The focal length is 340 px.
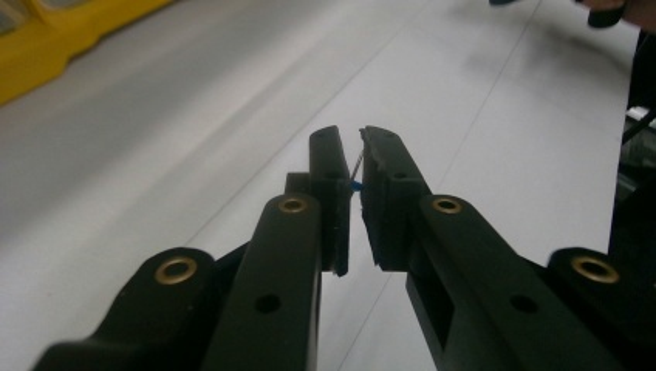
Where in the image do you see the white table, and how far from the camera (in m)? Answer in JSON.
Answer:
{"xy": [192, 155], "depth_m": 0.191}

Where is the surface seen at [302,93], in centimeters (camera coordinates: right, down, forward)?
(-1.8, -6.4, 23.3)

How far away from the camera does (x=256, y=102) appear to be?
0.220m

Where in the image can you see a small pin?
(355,175)

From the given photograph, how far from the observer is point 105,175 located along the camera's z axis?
17.5 cm

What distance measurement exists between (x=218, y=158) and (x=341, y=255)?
0.128 metres

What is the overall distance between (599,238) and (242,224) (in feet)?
0.747

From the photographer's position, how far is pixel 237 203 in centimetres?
18.2

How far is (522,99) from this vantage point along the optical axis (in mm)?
279

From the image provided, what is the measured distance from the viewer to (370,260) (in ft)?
0.590

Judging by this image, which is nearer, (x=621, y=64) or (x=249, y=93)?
(x=249, y=93)

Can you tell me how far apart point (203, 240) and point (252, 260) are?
117 millimetres

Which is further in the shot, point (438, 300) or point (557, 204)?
point (557, 204)

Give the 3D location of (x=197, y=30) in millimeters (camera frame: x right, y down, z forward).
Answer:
(-96, -114, 245)

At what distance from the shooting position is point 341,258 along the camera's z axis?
0.298 ft

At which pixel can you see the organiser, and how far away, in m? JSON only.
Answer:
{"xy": [53, 39], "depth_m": 0.185}

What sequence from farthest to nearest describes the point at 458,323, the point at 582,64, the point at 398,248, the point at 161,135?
the point at 582,64 → the point at 161,135 → the point at 398,248 → the point at 458,323

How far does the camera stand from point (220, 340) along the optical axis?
0.047m

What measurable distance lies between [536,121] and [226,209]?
24.7 cm

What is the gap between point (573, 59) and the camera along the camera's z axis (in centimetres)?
32.7
